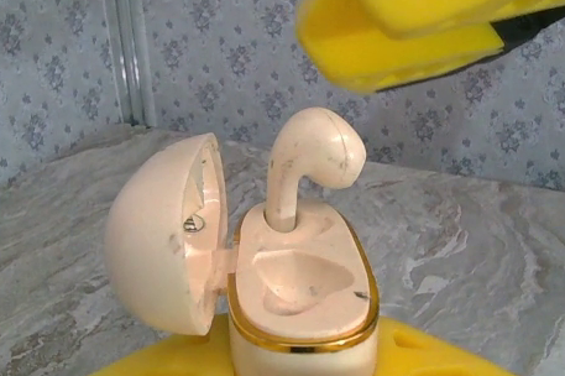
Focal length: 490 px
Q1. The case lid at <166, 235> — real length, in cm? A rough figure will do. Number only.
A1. 3

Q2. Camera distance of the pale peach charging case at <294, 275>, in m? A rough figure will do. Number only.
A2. 0.08

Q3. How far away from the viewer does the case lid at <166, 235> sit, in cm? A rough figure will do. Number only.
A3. 7

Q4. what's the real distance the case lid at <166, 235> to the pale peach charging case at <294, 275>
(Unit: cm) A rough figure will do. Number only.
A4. 2

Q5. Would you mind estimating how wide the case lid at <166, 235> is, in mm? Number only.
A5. 20

